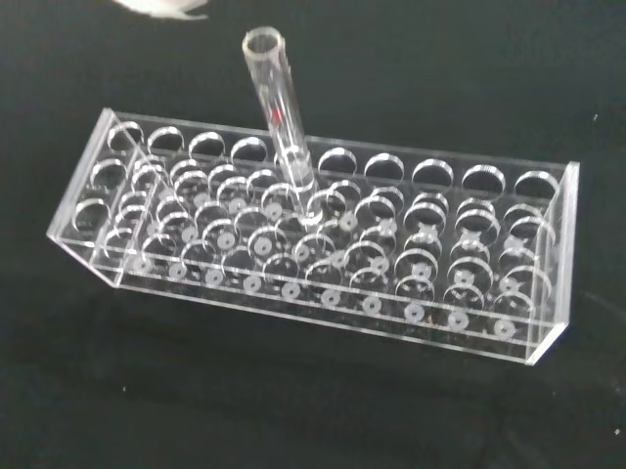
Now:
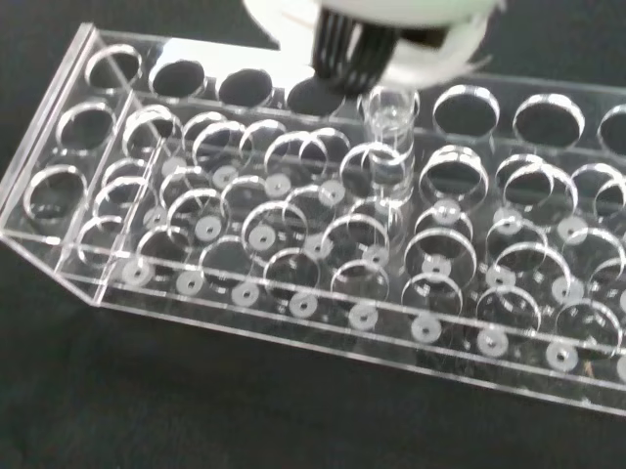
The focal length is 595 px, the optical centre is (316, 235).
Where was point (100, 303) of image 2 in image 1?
[118, 285]
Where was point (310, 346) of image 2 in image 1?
[256, 310]
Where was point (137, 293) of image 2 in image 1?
[143, 277]
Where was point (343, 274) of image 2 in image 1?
[278, 262]
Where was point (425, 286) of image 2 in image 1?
[332, 270]
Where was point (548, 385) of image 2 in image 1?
[404, 330]
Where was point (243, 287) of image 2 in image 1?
[212, 273]
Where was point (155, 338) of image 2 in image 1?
[155, 308]
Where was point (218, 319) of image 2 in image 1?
[197, 293]
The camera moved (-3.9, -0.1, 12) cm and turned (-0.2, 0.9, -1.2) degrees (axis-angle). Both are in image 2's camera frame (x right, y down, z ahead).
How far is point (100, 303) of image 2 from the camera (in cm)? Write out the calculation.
Same point in image 1: (118, 285)
Lens distortion: small
With the camera's turn undone = (118, 285) rotated by (0.2, -0.9, 1.2) degrees = (107, 279)
Parallax in y = 279 − 303 = -24 px
Pixels from centre = 279 − 235 = 44 px
Depth = (focal length × move down − pixels from centre × move ahead) / parallax = (595 × (-0.1) − 44 × 12) / (-24) = (-59.5 − 528) / (-24) = -587.5 / (-24) = 24.5 cm
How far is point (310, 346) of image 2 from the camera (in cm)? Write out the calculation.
Same point in image 1: (256, 310)
Lens distortion: small
With the camera's turn undone = (256, 310) rotated by (0.2, -0.9, 1.2) degrees = (245, 307)
Parallax in x = 245 − 310 = -65 px
Pixels from centre = 245 − 316 = -71 px
Depth = (focal length × move right − pixels from centre × move ahead) / parallax = (595 × (-3.9) − (-71) × 12) / (-65) = (-2320.5 − (-852)) / (-65) = -1468.5 / (-65) = 22.6 cm
